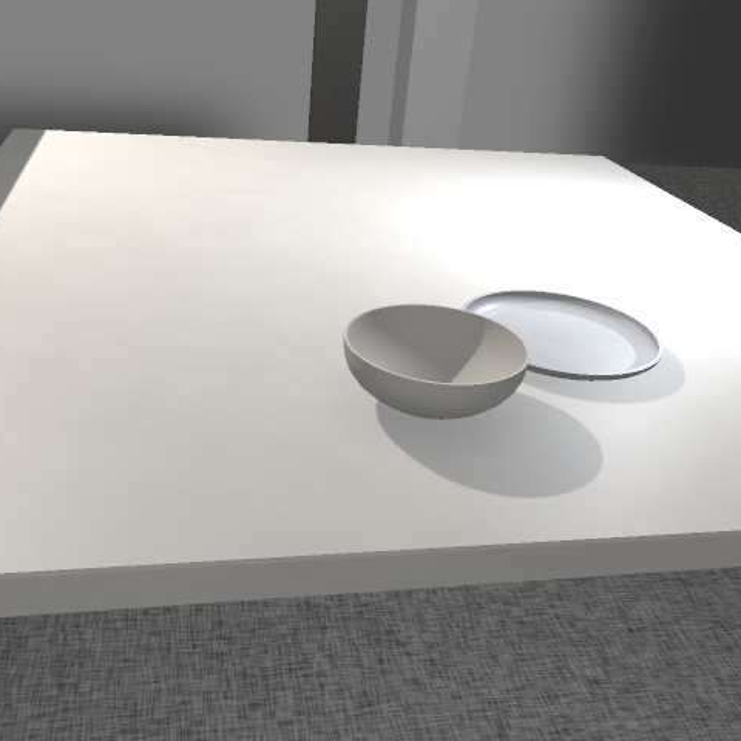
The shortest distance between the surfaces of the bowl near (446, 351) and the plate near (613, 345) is 25 mm.
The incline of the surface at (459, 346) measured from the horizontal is 51 deg.
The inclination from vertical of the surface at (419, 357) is 54 deg.
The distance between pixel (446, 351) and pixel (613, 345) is 175 mm.
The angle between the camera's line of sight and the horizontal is 27 deg.
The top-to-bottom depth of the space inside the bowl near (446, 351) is 49 mm.
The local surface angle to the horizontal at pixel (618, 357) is 0 deg.
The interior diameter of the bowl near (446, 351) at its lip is 132 mm.
